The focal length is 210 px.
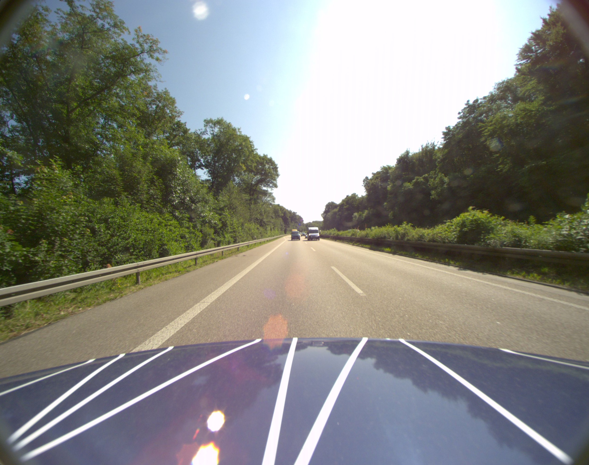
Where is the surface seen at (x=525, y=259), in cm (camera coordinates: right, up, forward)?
(672, -73, 605)

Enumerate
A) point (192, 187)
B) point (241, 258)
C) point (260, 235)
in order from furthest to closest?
1. point (260, 235)
2. point (192, 187)
3. point (241, 258)

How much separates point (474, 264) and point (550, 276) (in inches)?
88.4

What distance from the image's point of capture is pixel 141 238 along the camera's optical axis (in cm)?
980

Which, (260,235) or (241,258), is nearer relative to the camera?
(241,258)

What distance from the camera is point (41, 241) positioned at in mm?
6164

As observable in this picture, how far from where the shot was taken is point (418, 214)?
3757cm

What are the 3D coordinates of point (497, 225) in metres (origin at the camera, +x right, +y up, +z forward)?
(7.68, 0.34, 7.89)

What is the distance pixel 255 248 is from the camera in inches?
921

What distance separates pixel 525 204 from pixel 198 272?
31263 millimetres

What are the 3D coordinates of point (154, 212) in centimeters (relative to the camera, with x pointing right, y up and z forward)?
(-866, 135, 1272)

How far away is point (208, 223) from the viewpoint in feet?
59.5

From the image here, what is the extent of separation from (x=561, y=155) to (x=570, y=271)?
20809 mm

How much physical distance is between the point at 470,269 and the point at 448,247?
170 cm

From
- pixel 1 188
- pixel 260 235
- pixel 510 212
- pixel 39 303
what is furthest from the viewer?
pixel 260 235

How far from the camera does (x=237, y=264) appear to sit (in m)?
11.5

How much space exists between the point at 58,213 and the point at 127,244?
231 centimetres

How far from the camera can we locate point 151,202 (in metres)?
12.8

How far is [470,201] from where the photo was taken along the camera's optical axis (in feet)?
88.5

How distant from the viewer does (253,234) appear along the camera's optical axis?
33.5m

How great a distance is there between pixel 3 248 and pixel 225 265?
7.20 meters

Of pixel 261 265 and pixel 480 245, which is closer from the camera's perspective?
pixel 480 245

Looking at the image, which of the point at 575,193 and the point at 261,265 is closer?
the point at 261,265
